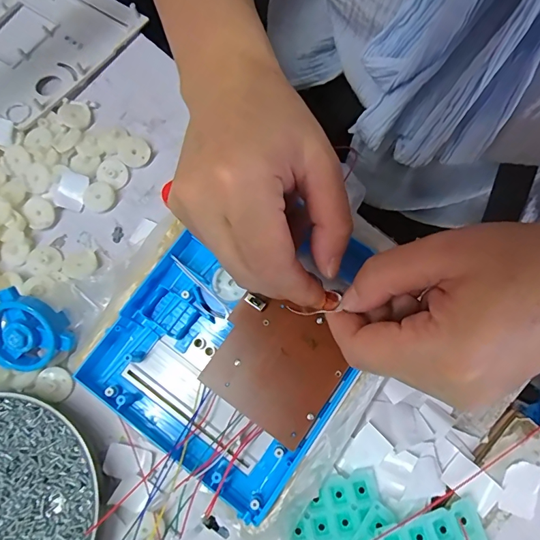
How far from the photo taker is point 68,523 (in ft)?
0.815

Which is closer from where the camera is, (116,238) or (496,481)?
(496,481)

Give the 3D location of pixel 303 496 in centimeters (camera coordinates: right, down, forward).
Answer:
(1.9, 12.7, 22.9)

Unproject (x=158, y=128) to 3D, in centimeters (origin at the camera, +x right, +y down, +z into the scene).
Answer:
(-8.9, -11.3, 32.6)

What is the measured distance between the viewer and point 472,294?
6.27 inches

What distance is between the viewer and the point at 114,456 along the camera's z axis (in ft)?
0.851

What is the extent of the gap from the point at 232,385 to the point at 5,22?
1.232 feet

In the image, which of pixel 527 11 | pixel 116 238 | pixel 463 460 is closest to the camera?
pixel 527 11

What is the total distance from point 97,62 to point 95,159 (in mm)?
89

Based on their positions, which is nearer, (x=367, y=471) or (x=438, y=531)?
(x=438, y=531)

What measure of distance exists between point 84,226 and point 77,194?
0.079 ft

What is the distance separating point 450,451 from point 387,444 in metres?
0.039

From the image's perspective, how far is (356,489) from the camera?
245 millimetres

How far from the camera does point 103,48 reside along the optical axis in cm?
33.9

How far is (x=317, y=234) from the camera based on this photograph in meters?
0.198

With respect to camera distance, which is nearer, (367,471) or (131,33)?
(367,471)

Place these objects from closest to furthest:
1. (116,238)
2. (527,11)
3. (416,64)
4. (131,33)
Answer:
(527,11), (416,64), (116,238), (131,33)

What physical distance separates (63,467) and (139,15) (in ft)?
1.159

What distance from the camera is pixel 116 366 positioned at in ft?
0.803

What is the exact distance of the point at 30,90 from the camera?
0.329 meters

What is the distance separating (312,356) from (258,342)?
33mm

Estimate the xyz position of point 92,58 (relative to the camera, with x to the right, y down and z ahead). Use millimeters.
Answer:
(-147, -174, 336)

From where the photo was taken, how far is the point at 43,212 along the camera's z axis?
0.304 m
